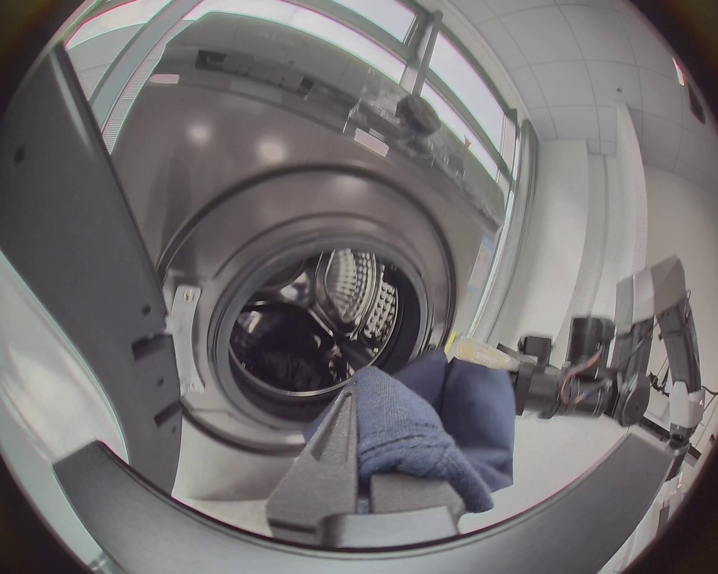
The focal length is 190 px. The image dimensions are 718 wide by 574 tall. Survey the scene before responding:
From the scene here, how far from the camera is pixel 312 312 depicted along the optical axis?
52.2 cm

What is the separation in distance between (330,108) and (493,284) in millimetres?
2236

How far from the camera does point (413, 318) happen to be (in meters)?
0.318

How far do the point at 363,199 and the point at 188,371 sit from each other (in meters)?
0.272

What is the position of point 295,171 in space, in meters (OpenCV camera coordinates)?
(-0.058, -0.107, 0.160)

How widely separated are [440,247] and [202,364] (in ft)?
1.140

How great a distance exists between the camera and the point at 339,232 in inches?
7.76

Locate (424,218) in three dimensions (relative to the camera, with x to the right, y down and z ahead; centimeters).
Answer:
(8.9, -9.2, 24.7)

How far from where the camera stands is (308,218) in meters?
0.183

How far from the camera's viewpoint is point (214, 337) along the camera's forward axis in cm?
16.6

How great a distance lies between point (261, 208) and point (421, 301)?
0.813 feet

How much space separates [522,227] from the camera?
5.441 ft

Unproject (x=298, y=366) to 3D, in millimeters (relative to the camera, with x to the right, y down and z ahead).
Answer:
(-130, 177, 395)

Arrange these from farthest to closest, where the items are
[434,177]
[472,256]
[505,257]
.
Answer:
[505,257] > [472,256] > [434,177]

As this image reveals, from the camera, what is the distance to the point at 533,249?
67.43 inches

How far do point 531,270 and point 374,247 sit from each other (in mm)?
2462

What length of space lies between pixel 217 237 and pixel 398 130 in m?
0.219

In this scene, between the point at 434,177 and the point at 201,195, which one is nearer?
the point at 201,195

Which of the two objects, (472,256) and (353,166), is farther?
(472,256)

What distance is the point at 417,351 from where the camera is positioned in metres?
0.331

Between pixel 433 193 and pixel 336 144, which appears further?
pixel 433 193

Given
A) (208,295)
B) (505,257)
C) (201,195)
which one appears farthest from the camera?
(505,257)

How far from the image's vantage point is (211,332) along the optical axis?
16.3 cm
